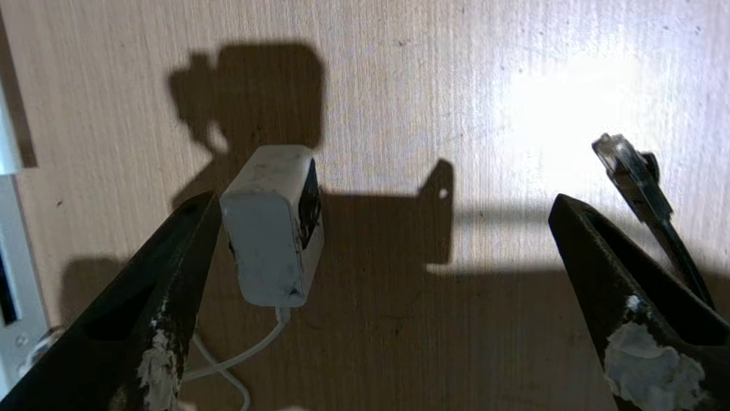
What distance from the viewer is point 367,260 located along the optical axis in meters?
0.225

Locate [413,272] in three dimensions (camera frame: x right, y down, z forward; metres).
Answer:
(0.023, 0.033, 0.224)

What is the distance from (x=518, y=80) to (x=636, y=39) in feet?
0.155

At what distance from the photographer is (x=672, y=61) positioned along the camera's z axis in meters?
0.191

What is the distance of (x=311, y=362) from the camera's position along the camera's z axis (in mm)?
241

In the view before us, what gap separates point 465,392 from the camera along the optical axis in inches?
9.24

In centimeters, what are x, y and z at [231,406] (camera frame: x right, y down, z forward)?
(-7.7, 11.5, 25.3)

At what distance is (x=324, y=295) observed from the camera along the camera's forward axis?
0.231 m

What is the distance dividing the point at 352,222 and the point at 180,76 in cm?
10.7

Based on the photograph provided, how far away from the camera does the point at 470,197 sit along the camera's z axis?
212 millimetres

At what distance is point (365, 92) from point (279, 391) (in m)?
0.166

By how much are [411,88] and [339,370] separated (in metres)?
0.148

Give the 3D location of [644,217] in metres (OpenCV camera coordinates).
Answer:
(0.122, 0.005, 0.203)

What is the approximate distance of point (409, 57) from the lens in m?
0.202

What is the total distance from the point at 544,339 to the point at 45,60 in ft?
0.918

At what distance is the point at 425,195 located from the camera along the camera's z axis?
21.5 cm

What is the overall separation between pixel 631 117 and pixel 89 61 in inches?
9.80

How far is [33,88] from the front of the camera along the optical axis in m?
0.221
